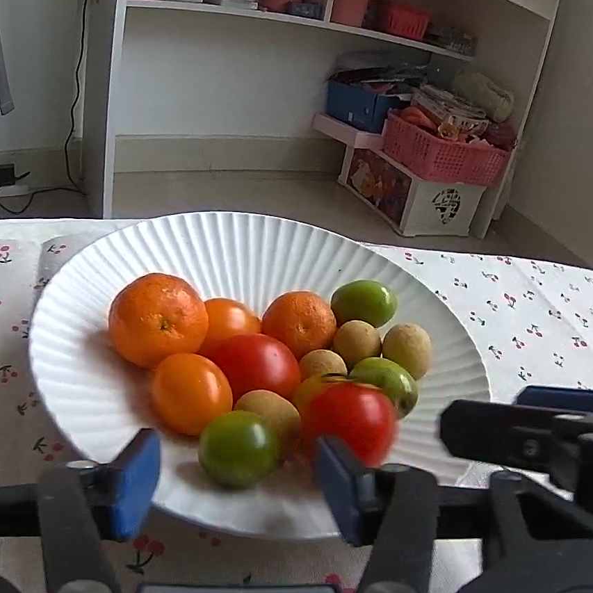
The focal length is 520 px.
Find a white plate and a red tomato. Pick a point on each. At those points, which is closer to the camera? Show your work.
White plate: at (252, 258), depth ≈ 29.6 cm
Red tomato: at (352, 412), depth ≈ 17.3 cm
Compare the depths: 17.3 < 29.6
Closer to the camera: red tomato
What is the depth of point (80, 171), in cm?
104.8
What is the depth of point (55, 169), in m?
1.084
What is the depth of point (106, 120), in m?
0.760
